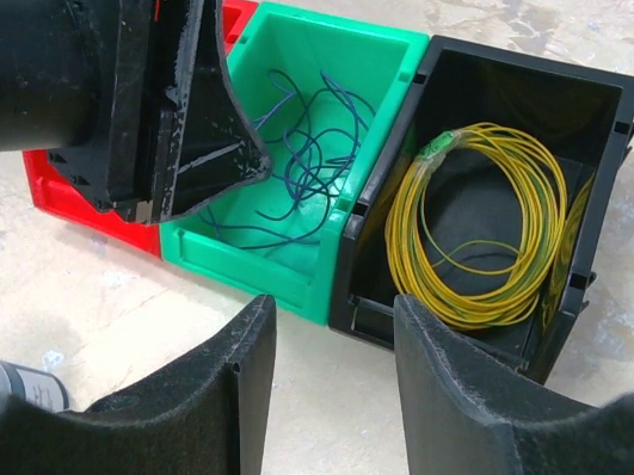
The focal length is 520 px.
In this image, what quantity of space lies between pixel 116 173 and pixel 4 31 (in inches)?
2.06

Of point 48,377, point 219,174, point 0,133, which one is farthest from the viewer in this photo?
point 48,377

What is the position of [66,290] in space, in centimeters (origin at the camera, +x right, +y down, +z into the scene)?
(-18.5, 3.9, 38.9)

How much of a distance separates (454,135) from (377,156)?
0.062 m

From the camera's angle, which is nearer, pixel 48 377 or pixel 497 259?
pixel 497 259

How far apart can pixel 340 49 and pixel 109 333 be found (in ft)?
0.824

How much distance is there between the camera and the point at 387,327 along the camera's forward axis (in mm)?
287

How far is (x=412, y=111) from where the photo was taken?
291 mm

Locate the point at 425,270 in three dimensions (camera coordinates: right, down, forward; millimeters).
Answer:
(62, 19, 293)

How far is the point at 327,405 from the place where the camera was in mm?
314

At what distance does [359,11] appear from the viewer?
440 millimetres

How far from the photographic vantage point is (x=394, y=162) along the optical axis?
0.284m

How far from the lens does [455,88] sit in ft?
1.056

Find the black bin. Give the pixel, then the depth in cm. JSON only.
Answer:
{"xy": [493, 75], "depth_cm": 30.5}

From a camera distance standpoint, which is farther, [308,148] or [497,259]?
[308,148]

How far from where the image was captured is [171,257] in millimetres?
339

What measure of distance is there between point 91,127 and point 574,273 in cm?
21.3

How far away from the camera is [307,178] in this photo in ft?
1.242
